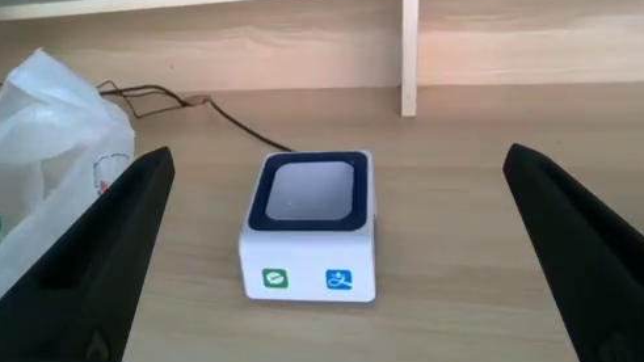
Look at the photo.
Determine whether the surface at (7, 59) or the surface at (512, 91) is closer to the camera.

The surface at (512, 91).

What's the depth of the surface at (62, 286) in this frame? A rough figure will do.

3 inches.

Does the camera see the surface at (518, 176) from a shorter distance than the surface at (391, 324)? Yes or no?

Yes.

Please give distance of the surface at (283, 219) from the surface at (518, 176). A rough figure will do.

8 inches.

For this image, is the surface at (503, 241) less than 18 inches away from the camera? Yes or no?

Yes.

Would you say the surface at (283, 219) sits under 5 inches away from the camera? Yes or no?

No.

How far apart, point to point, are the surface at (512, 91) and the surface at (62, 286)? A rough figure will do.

24 inches.

